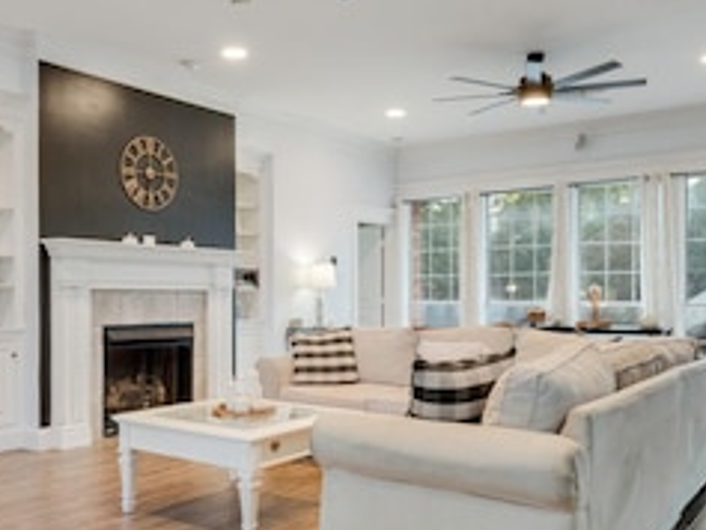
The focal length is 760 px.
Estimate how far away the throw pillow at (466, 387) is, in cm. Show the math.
Edges: (412, 363), (511, 363)
Real span ~ 35.7 cm
Span in pixels = 511 - 412 = 99 px
Distance from the camera = focal length * real span / span in pixels = 760 * 35.7 / 99 = 274.1 cm
